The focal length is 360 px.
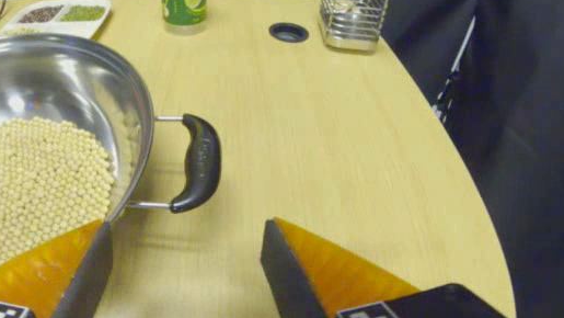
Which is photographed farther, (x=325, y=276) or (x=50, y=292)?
(x=325, y=276)

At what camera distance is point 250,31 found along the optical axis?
1.452 ft

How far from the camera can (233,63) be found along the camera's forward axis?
0.39 m

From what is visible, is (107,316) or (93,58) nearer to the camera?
(107,316)

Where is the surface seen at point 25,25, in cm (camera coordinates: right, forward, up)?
(-35.6, 36.4, 20.4)

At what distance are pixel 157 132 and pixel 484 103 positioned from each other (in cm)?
76.0

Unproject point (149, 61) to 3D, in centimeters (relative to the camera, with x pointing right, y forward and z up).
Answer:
(-15.1, 36.8, 12.5)

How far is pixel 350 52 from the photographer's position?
0.44m

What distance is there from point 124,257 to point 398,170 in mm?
234

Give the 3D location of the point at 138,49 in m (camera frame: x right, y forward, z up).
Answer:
(-0.172, 0.382, 0.149)

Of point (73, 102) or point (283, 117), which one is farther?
point (283, 117)

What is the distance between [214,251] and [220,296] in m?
0.04

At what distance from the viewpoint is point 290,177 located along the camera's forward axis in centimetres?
28.5

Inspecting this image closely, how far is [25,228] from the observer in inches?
7.58

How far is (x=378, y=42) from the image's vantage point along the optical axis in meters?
0.43

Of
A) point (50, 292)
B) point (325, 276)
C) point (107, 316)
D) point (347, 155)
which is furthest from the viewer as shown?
point (347, 155)

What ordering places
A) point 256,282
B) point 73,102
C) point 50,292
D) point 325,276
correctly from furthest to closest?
point 73,102 > point 256,282 > point 325,276 > point 50,292

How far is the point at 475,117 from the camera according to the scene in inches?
30.92

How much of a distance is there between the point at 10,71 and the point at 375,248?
348 millimetres

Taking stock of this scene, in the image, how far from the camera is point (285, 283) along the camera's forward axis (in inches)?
4.86

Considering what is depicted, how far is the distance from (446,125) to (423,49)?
10.63 inches

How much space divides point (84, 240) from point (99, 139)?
0.542 ft

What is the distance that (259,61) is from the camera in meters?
0.39
